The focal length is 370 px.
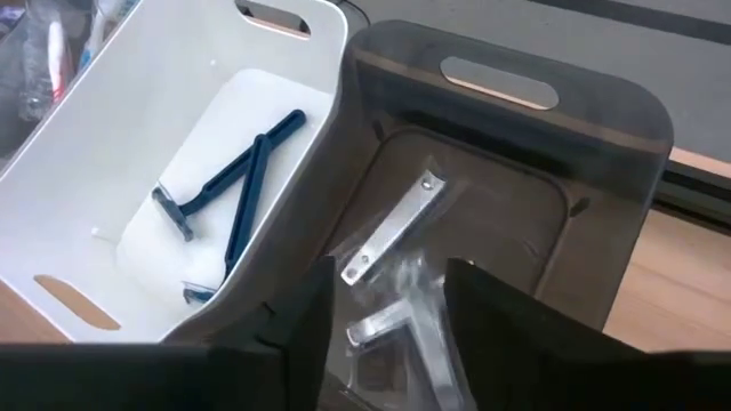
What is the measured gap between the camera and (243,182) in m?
0.250

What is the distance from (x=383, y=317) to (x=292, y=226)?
0.234 feet

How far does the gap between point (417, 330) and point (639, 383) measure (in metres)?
0.166

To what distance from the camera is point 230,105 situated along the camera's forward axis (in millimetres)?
276

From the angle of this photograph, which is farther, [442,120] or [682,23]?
[682,23]

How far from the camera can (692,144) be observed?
0.203 meters

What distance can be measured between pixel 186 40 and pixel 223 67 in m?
0.035

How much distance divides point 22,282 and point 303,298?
18.5 cm

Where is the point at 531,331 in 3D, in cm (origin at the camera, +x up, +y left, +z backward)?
(-2.1, -2.9, -6.4)

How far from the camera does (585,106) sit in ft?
0.534

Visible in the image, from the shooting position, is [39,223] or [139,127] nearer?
[39,223]

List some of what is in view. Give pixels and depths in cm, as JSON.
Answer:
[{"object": "grey bin", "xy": [501, 217], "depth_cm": 21.1}]

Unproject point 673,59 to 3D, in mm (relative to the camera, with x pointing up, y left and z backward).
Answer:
(91, -192, -225)

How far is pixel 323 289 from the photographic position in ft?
0.277

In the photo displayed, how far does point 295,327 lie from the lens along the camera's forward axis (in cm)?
6.5

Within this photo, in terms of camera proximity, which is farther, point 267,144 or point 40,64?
point 40,64

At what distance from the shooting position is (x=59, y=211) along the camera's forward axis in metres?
0.218

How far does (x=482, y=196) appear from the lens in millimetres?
217
